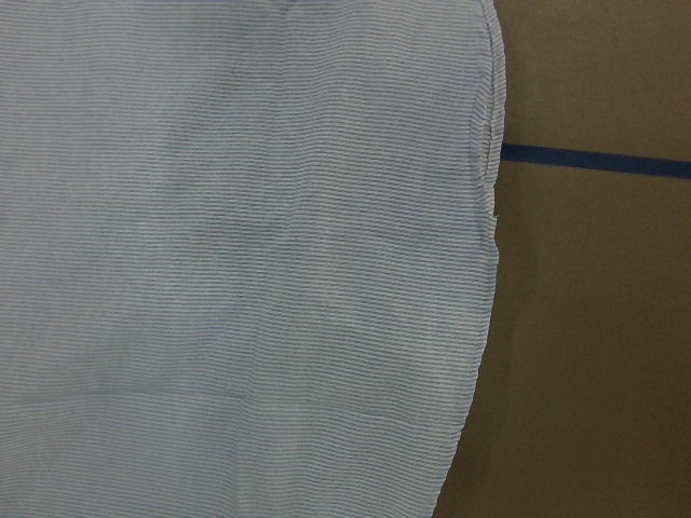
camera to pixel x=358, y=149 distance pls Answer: ~11.5 in
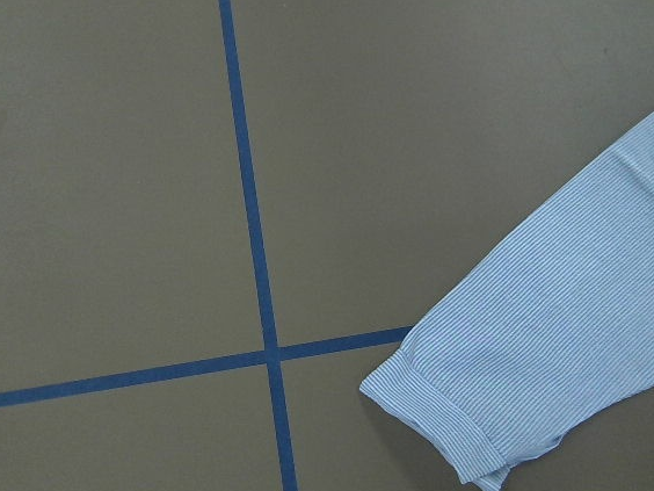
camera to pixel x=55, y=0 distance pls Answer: ~18.4 in
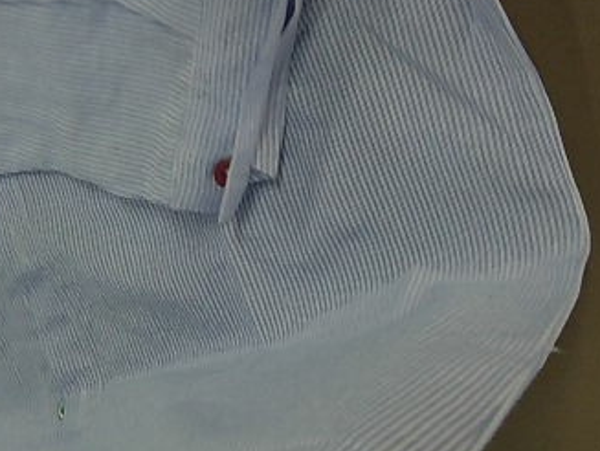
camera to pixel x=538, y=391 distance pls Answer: ~13.6 in
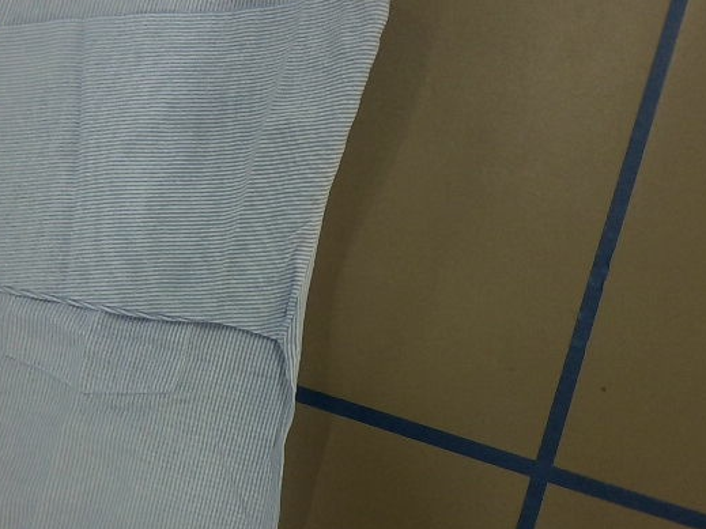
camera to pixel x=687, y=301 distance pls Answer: ~14.9 in
